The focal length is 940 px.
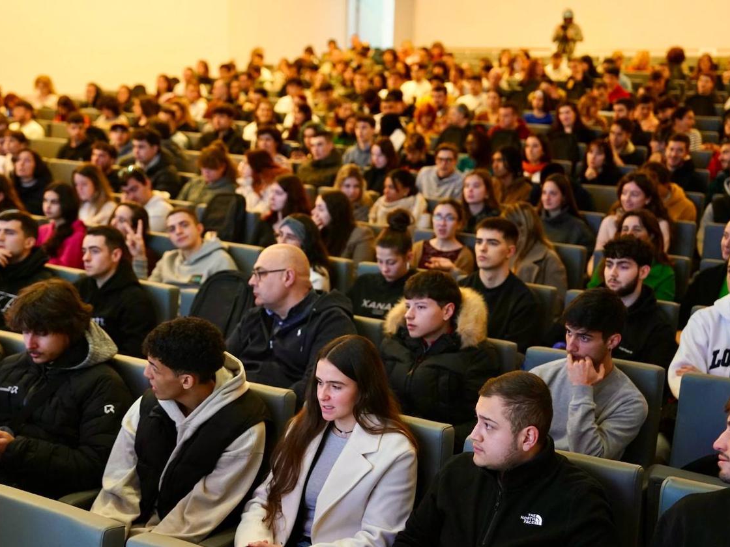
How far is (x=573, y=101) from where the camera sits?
8145mm

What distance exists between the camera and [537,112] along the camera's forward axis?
8723 mm

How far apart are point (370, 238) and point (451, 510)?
2931 millimetres

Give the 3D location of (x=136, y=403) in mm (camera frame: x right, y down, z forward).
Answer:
(-676, 385, 2779)

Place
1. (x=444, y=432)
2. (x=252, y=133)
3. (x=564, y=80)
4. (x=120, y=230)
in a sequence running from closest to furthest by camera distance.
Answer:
(x=444, y=432) < (x=120, y=230) < (x=252, y=133) < (x=564, y=80)

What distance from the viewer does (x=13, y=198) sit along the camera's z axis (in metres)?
5.54

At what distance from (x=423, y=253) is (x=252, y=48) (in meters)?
11.0

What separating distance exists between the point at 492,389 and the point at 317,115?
762 centimetres

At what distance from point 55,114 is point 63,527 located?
8.68m

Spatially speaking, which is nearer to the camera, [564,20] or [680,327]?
[680,327]

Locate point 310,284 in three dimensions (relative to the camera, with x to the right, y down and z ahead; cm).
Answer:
(-21, 4, 359)

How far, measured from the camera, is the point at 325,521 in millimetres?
2405

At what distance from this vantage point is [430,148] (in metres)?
7.97

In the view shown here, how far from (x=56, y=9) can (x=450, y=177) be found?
7.56 metres

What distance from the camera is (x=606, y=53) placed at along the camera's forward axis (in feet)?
47.6

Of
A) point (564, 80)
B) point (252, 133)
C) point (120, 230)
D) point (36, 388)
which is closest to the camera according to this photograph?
point (36, 388)

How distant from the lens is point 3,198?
5477 millimetres

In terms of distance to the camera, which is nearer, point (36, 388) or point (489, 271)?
point (36, 388)

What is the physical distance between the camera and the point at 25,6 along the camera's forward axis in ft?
37.3

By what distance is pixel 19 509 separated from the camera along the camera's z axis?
203cm

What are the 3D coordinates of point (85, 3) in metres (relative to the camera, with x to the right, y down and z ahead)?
(-3.63, -3.50, 12.17)

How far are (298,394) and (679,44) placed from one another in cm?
1261

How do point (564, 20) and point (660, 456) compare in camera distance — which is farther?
point (564, 20)
